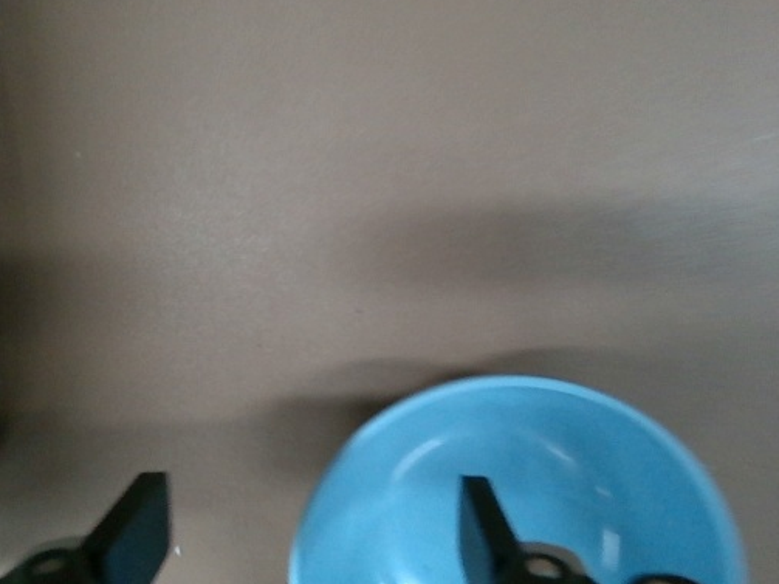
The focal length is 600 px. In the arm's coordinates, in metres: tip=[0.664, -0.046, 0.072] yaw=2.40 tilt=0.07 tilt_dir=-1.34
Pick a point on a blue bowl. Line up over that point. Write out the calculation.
Blue bowl: at (590, 479)
Going straight down, the gripper lands at: (324, 478)
Gap right in the picture: about 0.092 m
Gap up in the picture: about -0.008 m
Picture right, in the arm's axes = (cos(yaw), sin(yaw)) = (cos(2.40), sin(2.40)) = (-0.737, 0.675)
Picture up, in the arm's axes = (-sin(yaw), cos(yaw)) = (-0.675, -0.737)
Move = gap right * picture right + gap up * picture up = 0.092 * (-0.737, 0.675) + (-0.008) * (-0.675, -0.737) = (-0.062, 0.068) m
Target = tip + move = (0.664, -0.046) + (-0.062, 0.068) = (0.602, 0.022) m
Distance to move = sqrt((-0.062)^2 + 0.068^2) = 0.092 m
Lined up to begin with (within 0.02 m)? 0.092 >= 0.02, so no
